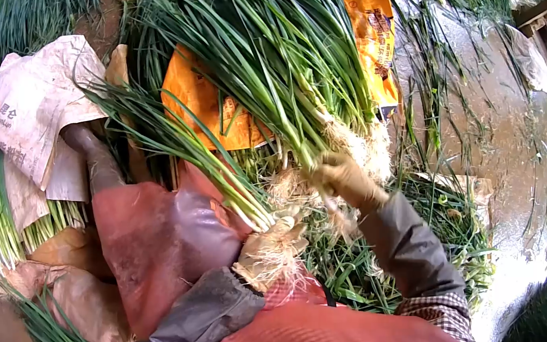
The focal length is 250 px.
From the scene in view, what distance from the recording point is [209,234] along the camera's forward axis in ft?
1.196

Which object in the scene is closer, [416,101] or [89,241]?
[89,241]

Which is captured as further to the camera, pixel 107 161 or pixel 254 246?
pixel 107 161

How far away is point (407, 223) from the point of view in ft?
1.126

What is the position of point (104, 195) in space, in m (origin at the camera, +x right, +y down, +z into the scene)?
(-0.375, 0.053, 0.451)

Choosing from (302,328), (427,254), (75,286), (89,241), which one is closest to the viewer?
(302,328)

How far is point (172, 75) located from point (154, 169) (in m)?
0.265

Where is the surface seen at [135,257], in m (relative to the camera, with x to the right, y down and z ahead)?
(-0.230, 0.145, 0.349)

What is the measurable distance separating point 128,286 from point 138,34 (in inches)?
28.77

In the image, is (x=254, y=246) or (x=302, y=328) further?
(x=254, y=246)

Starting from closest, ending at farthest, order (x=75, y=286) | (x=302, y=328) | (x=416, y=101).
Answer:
(x=302, y=328), (x=75, y=286), (x=416, y=101)

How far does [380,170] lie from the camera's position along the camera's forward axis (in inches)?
27.99

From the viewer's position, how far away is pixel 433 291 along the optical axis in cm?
28.4

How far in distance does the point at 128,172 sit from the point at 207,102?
0.338 m

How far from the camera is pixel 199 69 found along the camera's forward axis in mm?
559

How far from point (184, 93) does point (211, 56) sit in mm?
112

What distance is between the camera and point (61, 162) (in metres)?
0.606

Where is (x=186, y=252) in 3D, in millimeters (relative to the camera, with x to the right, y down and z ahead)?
(-132, 125, 346)

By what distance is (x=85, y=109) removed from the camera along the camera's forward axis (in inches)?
22.59

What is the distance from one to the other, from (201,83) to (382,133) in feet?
1.651

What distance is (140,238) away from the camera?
0.343 m

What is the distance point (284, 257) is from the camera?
1.157 feet

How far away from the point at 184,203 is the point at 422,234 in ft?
1.304
